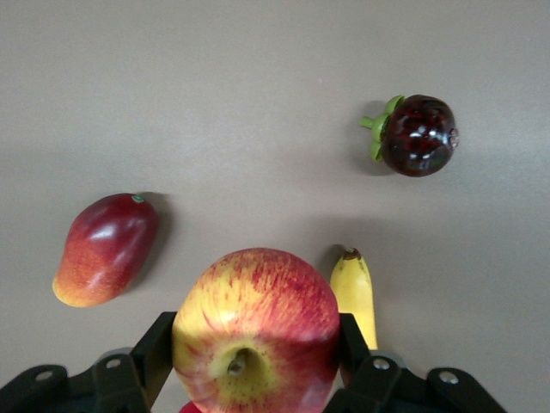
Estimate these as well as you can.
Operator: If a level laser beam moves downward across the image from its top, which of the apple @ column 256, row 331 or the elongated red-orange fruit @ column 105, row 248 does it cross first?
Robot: The elongated red-orange fruit
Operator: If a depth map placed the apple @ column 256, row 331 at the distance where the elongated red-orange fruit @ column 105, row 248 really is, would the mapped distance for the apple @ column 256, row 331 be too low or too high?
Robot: Too high
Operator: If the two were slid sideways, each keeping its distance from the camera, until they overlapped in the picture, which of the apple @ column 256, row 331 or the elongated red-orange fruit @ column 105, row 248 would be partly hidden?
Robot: The elongated red-orange fruit
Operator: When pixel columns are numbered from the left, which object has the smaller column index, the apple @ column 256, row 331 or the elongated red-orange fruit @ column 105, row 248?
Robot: The elongated red-orange fruit
